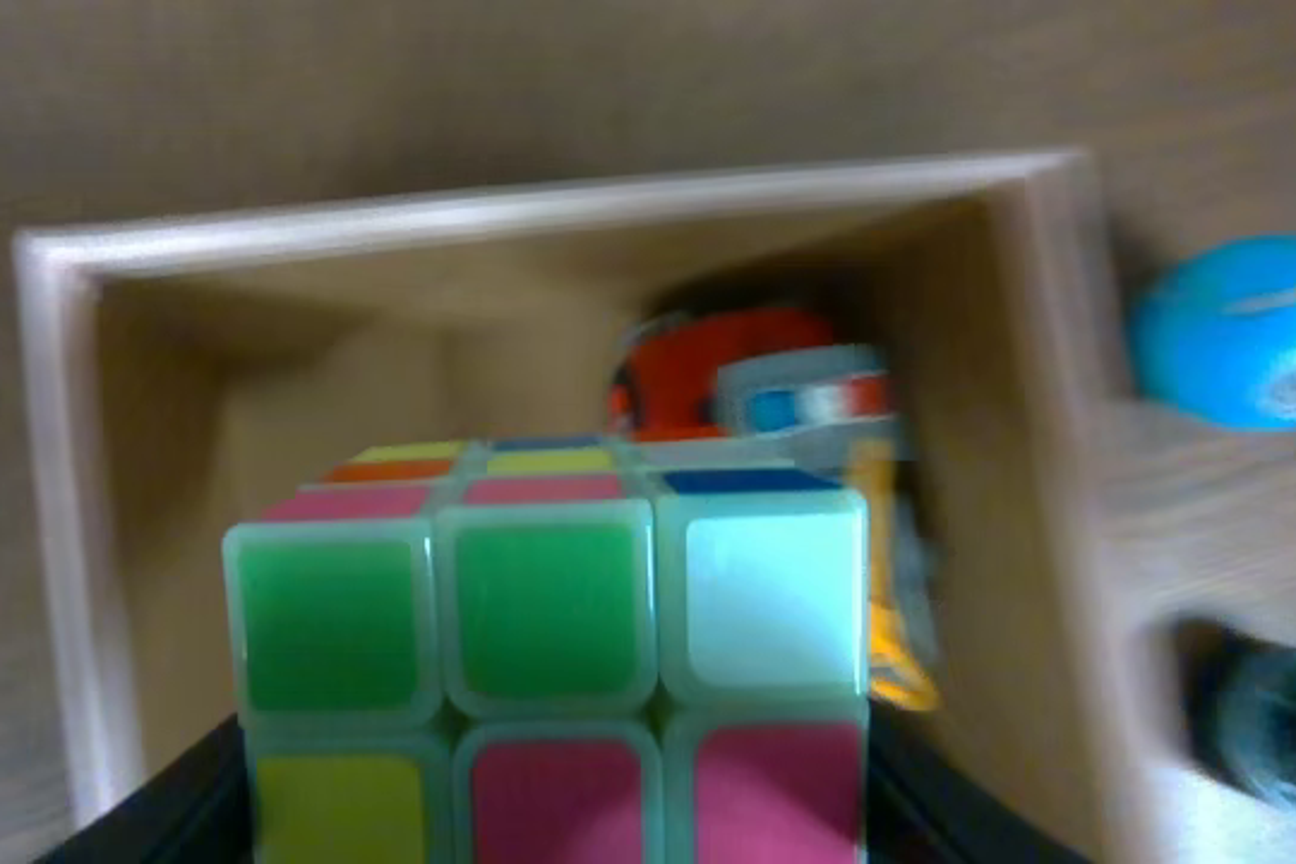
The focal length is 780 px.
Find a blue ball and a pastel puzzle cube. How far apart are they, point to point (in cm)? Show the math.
Blue ball: at (1232, 320), depth ~ 23.1 cm
Pastel puzzle cube: at (759, 526), depth ~ 6.6 cm
Gap in the image plane ~ 18.7 cm
Depth gap = 23.1 - 6.6 = 16.5 cm
Total distance = sqrt(gap in the image plane**2 + depth gap**2) = sqrt(18.7**2 + 16.5**2) = 24.9 cm
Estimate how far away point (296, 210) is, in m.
0.243
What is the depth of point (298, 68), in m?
0.248
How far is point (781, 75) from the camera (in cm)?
27.1
